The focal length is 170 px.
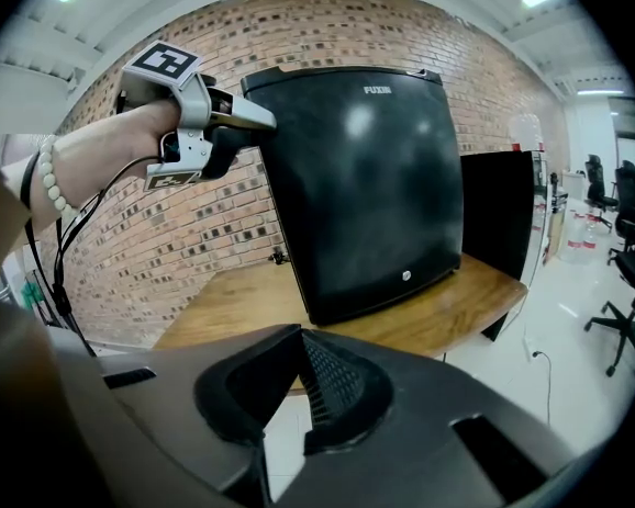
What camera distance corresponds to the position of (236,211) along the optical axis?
0.772 metres

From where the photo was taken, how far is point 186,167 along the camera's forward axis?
115mm

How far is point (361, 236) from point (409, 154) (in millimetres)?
171

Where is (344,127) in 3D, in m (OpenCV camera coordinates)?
(0.045, -0.192, 0.215)

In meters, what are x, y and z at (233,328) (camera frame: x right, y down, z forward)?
(-0.220, 0.204, 0.395)

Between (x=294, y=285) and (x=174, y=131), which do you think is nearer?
(x=174, y=131)

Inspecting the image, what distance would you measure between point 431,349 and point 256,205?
84.0 cm

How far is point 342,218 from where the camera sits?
10.54 inches

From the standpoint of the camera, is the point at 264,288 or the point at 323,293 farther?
the point at 264,288

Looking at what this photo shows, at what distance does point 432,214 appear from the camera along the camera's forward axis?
0.981 feet

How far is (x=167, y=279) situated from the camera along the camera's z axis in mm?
843

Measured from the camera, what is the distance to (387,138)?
23.1 centimetres

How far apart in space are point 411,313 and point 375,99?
415 millimetres

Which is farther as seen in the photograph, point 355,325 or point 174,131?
point 355,325

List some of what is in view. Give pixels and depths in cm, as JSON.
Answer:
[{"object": "fridge door", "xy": [363, 185], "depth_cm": 25.3}]

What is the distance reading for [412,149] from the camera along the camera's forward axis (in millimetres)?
245

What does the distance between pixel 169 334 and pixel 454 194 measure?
2.819 feet

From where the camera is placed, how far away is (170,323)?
97.1 centimetres
